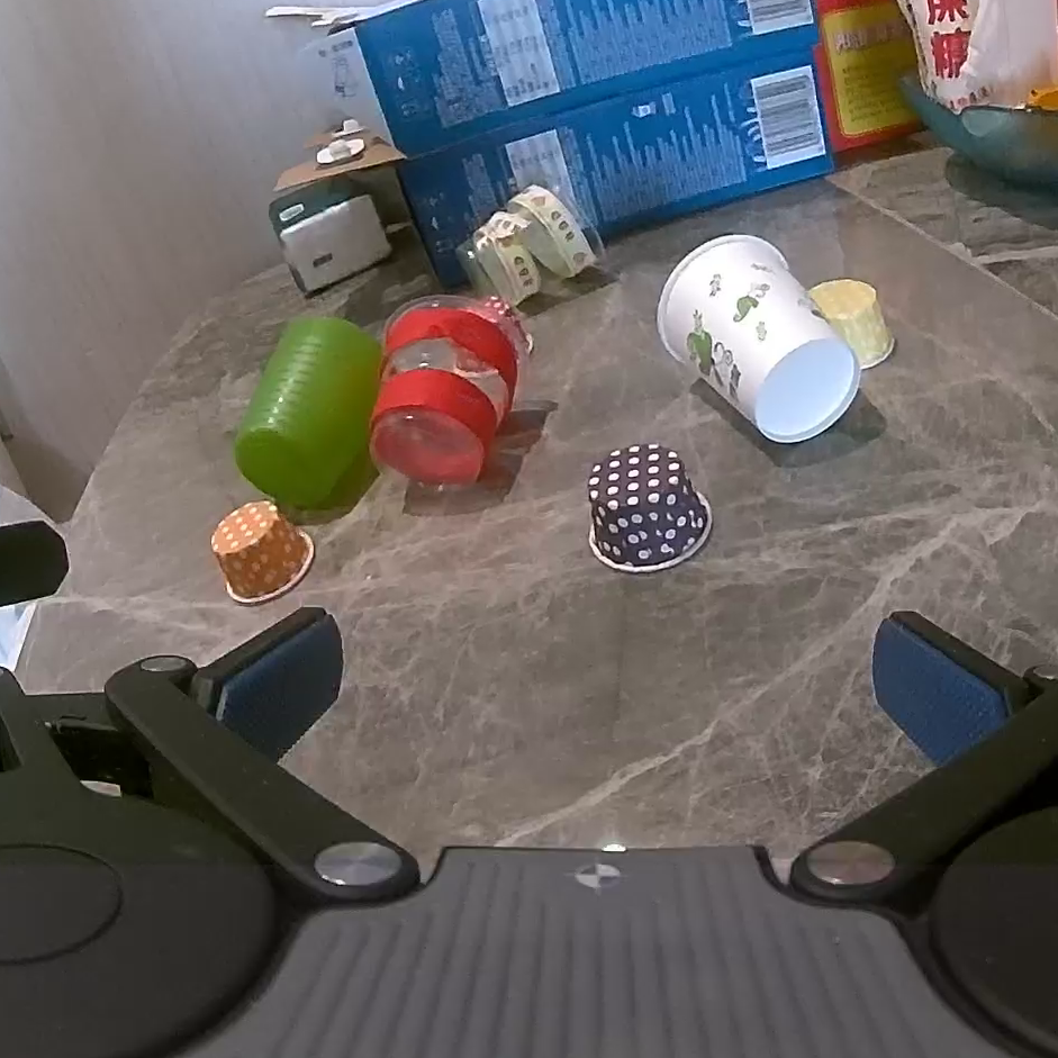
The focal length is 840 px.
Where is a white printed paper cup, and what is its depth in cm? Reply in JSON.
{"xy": [758, 341], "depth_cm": 32.9}
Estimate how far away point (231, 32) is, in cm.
66.8
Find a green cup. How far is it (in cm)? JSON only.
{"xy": [306, 414], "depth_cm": 39.0}
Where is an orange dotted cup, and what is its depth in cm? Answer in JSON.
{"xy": [261, 552], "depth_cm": 34.9}
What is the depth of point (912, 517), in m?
0.296
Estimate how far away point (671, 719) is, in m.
0.255
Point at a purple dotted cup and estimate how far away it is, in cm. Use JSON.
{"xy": [649, 507], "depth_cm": 30.3}
